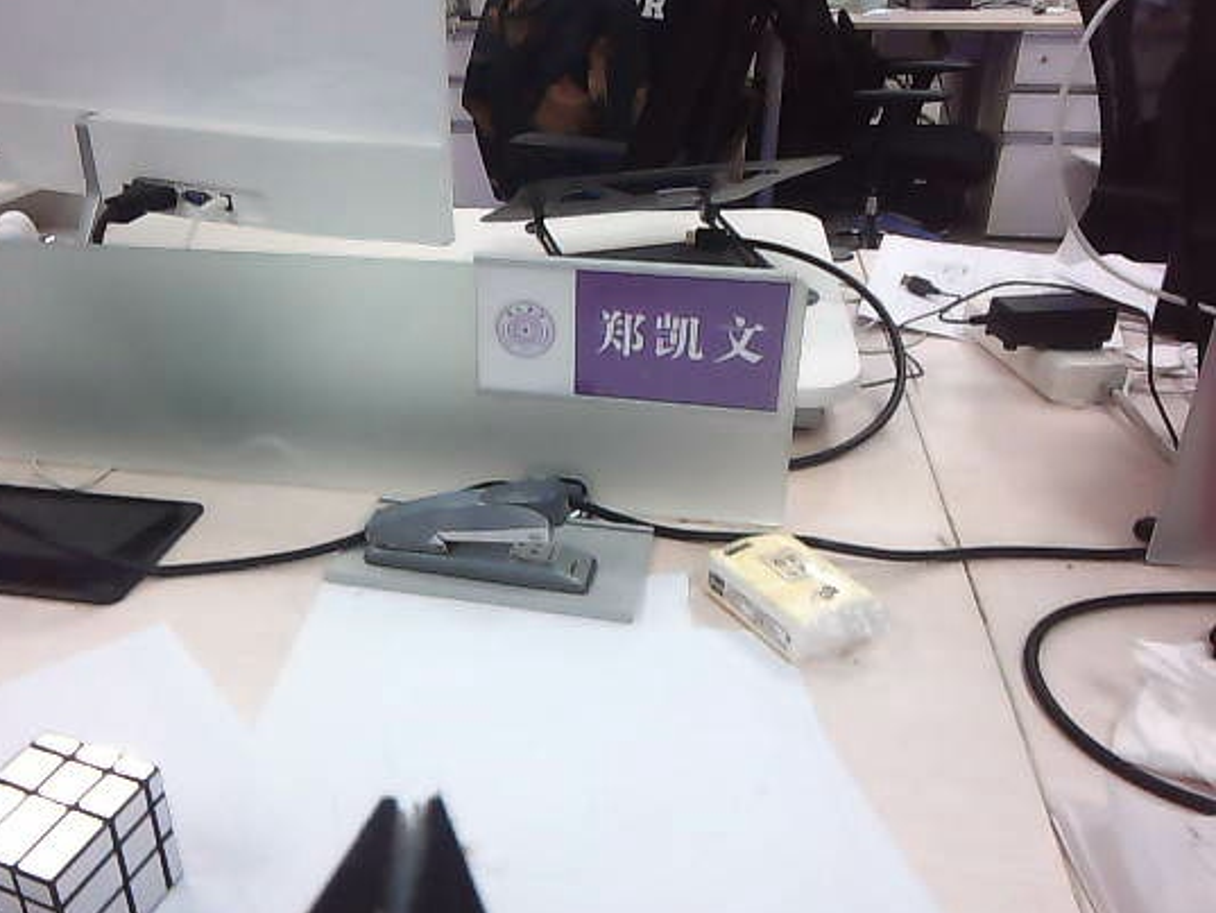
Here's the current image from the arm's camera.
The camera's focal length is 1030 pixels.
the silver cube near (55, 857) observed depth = 36cm
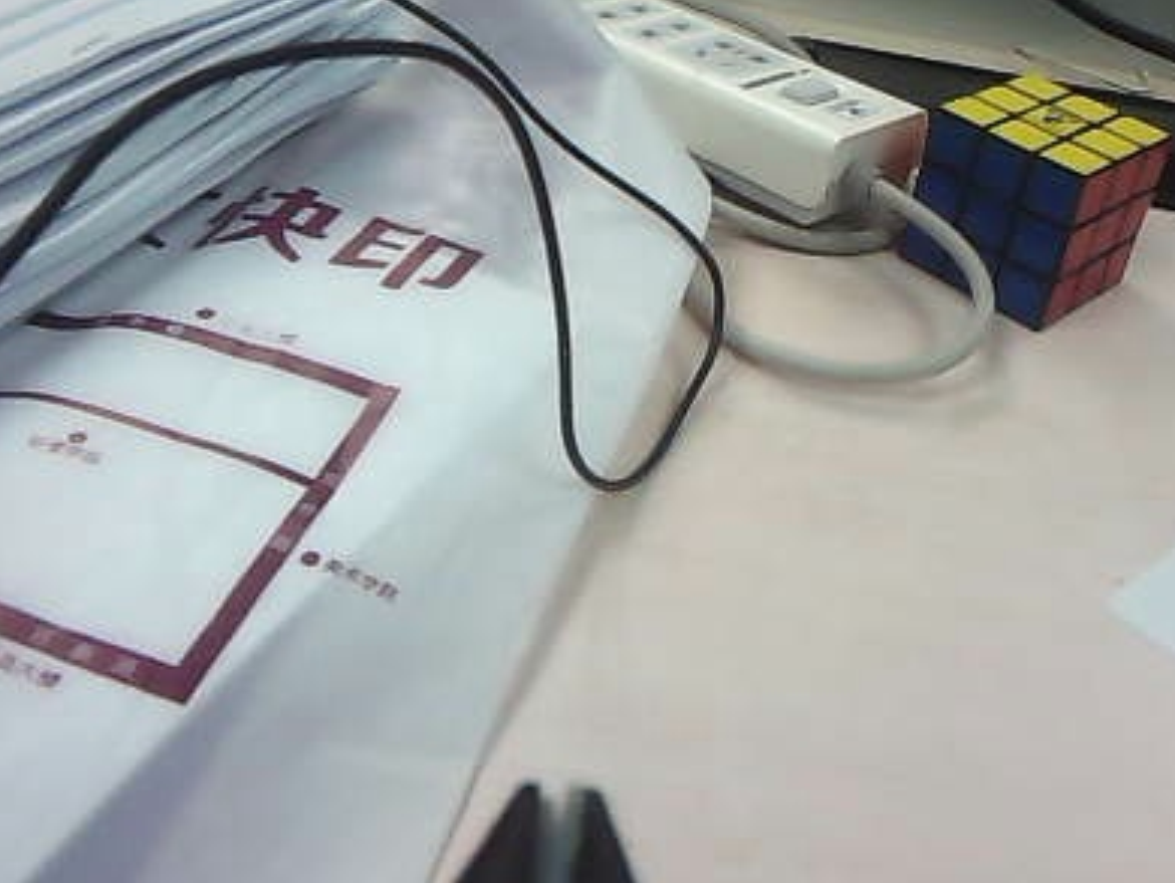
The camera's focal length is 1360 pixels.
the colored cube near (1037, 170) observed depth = 42cm
